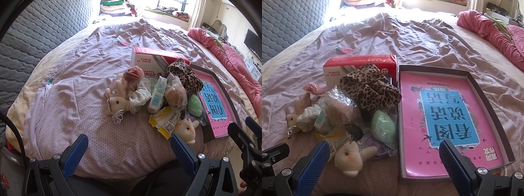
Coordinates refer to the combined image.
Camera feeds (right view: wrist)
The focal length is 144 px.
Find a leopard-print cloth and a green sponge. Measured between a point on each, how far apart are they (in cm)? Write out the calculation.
Leopard-print cloth: at (369, 88), depth ≈ 24.2 cm
Green sponge: at (385, 127), depth ≈ 22.6 cm
Gap in the image plane ≈ 7.0 cm
Depth gap = 24.2 - 22.6 = 1.6 cm
Distance = √(gap in the image plane² + depth gap²) = √(7.0² + 1.6²) = 7.2 cm
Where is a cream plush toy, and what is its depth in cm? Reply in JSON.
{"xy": [350, 157], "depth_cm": 19.3}
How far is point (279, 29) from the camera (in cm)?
58.5
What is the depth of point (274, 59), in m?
0.534
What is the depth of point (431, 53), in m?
0.547
